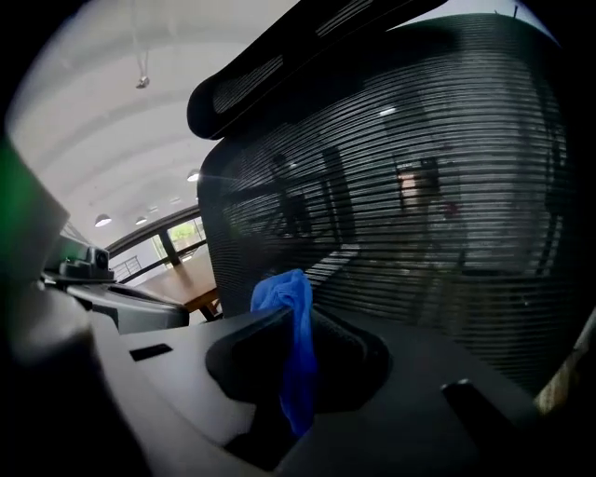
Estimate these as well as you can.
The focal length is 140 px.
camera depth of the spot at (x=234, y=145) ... 16.9 cm
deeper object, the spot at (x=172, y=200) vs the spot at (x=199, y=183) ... the spot at (x=172, y=200)
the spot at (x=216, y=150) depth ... 19.4 cm
